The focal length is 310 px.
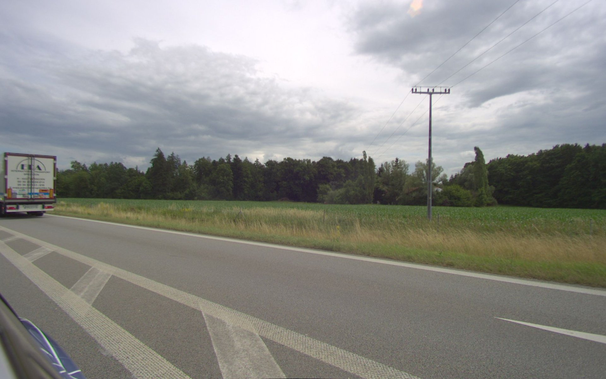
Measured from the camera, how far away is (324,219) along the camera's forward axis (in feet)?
67.0

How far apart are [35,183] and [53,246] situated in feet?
42.9

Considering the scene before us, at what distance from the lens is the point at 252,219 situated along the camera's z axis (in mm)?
19245

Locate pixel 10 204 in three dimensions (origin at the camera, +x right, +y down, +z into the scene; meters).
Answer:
(-16.29, 0.91, 17.83)

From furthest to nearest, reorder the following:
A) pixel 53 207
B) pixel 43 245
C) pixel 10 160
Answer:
pixel 53 207 > pixel 10 160 > pixel 43 245

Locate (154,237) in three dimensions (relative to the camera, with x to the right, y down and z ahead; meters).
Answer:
(-5.10, 1.69, 11.14)

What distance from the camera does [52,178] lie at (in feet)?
63.6

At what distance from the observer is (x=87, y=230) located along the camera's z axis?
1371cm

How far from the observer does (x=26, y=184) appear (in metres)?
18.5

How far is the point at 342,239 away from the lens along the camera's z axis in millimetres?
11672

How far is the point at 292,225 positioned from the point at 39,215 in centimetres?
1778

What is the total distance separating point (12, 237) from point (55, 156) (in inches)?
397

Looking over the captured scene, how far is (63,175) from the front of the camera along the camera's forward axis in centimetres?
1970

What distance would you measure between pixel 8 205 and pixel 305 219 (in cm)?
1831

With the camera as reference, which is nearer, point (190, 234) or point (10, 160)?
point (190, 234)

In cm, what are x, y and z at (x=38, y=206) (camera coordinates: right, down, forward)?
(-1716, 118, 2084)

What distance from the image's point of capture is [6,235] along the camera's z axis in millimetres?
11922

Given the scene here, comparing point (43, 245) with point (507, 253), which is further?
point (43, 245)

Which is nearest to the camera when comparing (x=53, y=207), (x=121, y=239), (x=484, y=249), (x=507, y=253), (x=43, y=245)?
(x=507, y=253)

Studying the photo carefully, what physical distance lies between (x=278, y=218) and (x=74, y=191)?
13.3 meters

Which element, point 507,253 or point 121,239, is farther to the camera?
point 121,239

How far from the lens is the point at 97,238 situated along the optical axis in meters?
11.0

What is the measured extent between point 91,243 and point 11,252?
1.92 metres
